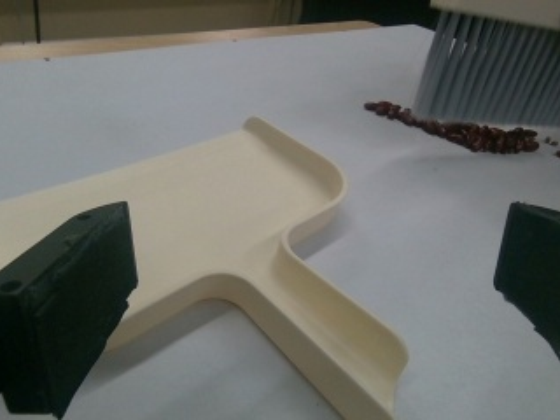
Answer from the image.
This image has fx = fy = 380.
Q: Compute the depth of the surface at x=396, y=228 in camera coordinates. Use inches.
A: 8
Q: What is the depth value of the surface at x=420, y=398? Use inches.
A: 5
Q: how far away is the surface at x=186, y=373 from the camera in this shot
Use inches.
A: 5
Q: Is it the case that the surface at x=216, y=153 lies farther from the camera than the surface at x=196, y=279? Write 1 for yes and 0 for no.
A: 1
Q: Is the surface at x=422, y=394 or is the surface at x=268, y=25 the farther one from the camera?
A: surface at x=268, y=25
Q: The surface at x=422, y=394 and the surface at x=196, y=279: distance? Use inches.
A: 4
